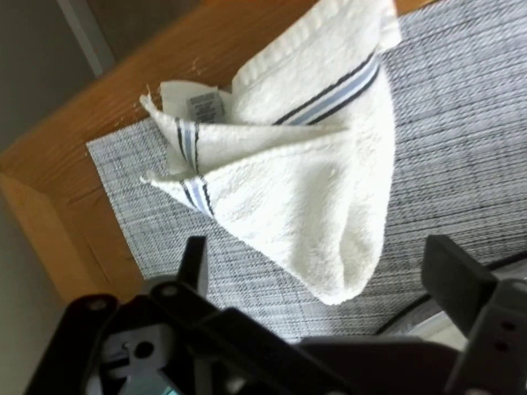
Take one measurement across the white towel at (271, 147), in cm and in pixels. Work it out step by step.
Actual size ≈ 15.4 cm
Endpoints: (168, 143), (393, 153)
Apparent size = √((393 − 168)² + (153 − 143)²) = 225 px
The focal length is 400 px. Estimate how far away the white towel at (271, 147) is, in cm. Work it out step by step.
Distance = focal length × actual size / apparent size = 400 × 15.4 / 225 = 27.4 cm
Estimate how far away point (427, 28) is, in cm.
25.6
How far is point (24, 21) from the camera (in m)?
0.90
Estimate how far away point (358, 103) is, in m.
0.24
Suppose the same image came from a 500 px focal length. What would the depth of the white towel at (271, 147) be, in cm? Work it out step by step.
Distance = focal length × actual size / apparent size = 500 × 15.4 / 225 = 34.2 cm
